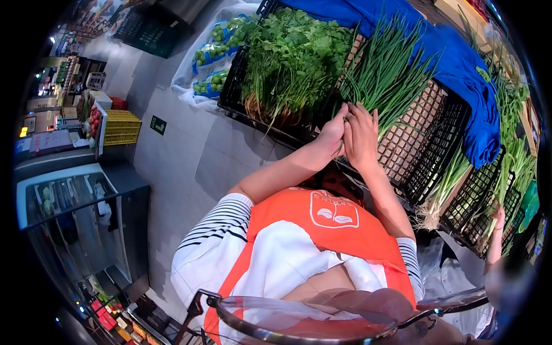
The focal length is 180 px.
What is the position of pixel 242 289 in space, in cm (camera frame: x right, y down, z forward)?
(-4.1, 11.8, 14.8)

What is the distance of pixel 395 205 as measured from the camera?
0.33 metres

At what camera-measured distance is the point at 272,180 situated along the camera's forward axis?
1.131 feet

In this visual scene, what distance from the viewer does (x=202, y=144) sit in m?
1.53

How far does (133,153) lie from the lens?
1.67m

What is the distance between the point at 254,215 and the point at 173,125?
1813 mm

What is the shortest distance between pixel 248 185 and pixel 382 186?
0.28 meters

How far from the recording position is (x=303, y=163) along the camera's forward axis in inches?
12.95

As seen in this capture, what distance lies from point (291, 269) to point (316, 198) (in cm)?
14.8

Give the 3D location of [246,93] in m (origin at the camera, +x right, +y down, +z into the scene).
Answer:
(-0.110, -0.240, 0.479)

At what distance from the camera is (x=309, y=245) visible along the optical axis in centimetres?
18.7

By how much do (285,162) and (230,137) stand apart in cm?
124.0

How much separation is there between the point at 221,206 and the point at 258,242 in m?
0.13

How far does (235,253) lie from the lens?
18.9 centimetres

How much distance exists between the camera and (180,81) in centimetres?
72.9

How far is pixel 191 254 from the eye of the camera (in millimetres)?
168

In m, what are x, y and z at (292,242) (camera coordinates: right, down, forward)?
(0.010, 0.076, 0.185)
